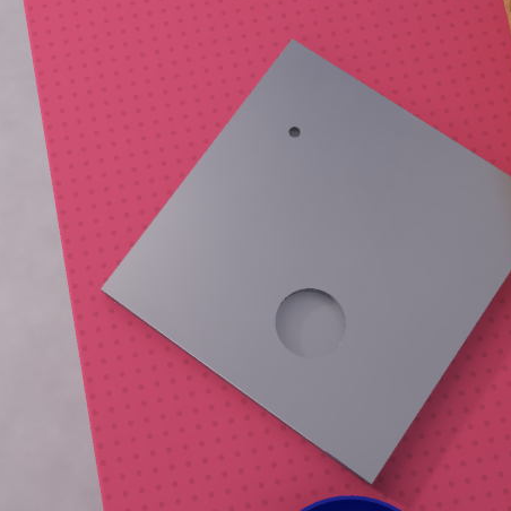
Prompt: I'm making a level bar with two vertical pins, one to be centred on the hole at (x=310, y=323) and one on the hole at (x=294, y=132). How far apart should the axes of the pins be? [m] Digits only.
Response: 0.13

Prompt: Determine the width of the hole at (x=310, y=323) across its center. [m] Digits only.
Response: 0.04

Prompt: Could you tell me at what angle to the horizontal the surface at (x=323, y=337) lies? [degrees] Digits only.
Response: 0

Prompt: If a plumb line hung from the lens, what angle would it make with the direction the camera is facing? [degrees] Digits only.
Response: 15

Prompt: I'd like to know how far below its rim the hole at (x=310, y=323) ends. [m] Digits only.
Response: 0.01

